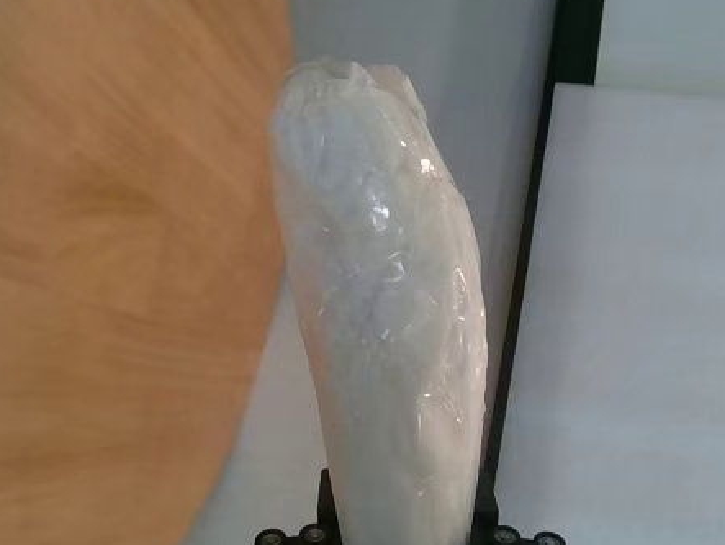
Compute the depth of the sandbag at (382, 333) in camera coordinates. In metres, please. The depth is 0.132m.
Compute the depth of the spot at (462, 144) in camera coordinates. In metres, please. The depth is 0.749m.
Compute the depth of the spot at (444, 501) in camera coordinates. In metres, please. The depth is 0.133m.
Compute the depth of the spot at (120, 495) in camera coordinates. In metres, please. The depth is 0.429m.
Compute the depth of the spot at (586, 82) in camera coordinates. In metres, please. The depth is 0.754m.
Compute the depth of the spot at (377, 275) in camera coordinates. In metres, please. The depth is 0.133m.
